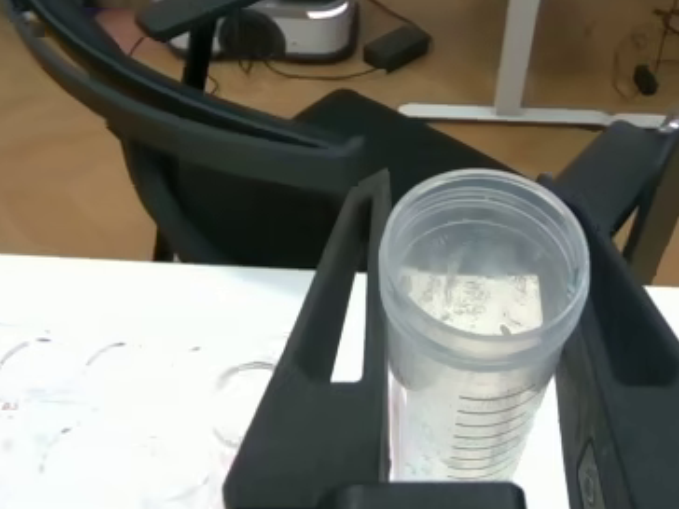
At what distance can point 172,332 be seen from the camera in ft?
1.175

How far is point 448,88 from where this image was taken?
174.4 centimetres

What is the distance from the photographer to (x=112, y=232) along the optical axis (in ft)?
4.652

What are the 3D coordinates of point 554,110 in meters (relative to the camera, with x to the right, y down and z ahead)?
(0.594, -0.395, 1.588)

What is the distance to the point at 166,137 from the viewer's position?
36.9cm

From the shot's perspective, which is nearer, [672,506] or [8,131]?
[672,506]

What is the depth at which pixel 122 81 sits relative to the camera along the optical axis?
1.310 ft

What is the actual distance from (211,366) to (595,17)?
2.107 metres

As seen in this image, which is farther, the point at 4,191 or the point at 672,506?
the point at 4,191

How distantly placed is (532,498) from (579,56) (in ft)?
6.055

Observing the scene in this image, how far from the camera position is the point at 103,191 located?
1514 mm

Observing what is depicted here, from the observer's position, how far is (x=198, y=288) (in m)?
0.378

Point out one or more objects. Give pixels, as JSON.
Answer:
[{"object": "clear empty tube", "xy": [484, 327]}]

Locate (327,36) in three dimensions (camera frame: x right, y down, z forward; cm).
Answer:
(-3.4, -65.2, 178.1)

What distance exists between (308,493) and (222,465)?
239 millimetres

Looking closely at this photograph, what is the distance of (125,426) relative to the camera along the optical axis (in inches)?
12.63

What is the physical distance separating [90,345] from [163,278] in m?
0.055

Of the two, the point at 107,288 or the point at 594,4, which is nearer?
the point at 107,288
